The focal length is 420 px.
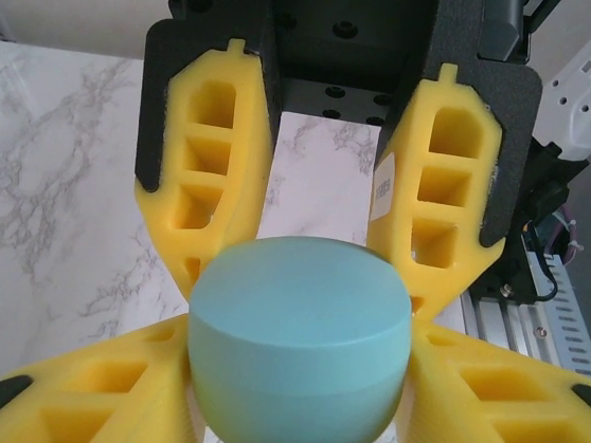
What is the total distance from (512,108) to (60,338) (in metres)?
0.409

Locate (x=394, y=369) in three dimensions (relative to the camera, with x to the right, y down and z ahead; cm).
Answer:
(1.6, 2.3, 6.6)

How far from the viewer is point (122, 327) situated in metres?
0.387

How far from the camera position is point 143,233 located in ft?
1.477

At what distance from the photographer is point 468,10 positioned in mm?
84

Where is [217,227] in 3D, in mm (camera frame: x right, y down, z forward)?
(-17, 1, 92)

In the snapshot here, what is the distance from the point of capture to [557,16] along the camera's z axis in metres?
0.593

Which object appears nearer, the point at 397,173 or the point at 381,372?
the point at 381,372

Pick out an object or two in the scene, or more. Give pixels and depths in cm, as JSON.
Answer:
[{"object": "charging case", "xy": [298, 350], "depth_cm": 5.9}]

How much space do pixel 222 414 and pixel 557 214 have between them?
51.9 cm

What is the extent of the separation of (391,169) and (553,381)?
5.2 cm

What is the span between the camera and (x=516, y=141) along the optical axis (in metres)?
0.087

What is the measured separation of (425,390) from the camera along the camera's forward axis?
64mm

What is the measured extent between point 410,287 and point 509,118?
0.136 ft

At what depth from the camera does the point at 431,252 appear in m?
0.098

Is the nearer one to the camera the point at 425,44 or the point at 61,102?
the point at 425,44

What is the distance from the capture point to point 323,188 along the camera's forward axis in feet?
1.672

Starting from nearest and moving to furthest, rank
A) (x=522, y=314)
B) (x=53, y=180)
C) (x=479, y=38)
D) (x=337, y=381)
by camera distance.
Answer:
(x=337, y=381)
(x=479, y=38)
(x=522, y=314)
(x=53, y=180)
